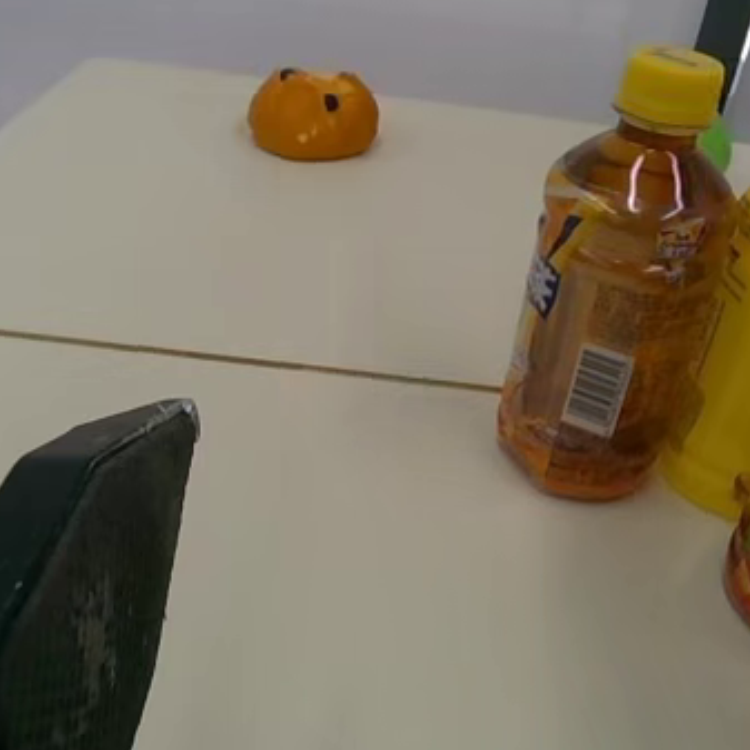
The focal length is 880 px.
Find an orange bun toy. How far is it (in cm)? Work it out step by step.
Location: (306, 114)
Edge pixels: (250, 113), (377, 113)
Apparent size = 377 - 250 = 127 px
True size ~ 8.1 cm
Distance from the camera = focal length * true size / apparent size = 880 * 8.1 / 127 = 56.1 cm
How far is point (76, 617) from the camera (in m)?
0.067
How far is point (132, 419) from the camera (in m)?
0.091
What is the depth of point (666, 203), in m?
0.259
